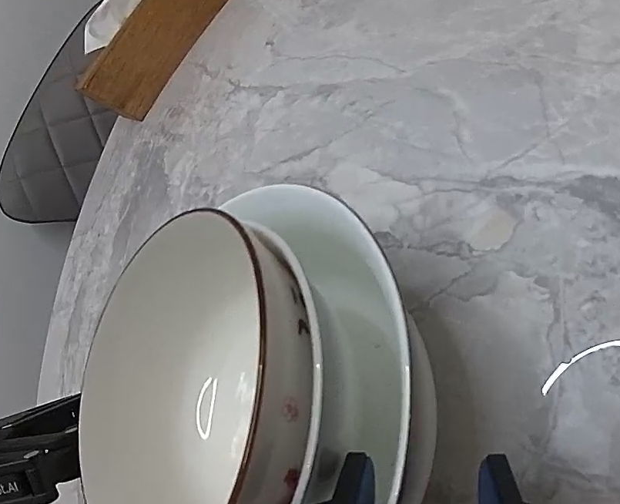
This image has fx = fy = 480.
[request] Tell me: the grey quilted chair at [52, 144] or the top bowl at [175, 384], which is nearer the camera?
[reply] The top bowl, I think.
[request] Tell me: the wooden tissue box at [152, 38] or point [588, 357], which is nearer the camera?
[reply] Point [588, 357], I think.
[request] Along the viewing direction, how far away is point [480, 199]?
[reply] 17.9 centimetres from the camera.
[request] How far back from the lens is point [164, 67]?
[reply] It's 53.4 centimetres away.
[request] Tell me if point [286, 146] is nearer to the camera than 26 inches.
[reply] Yep
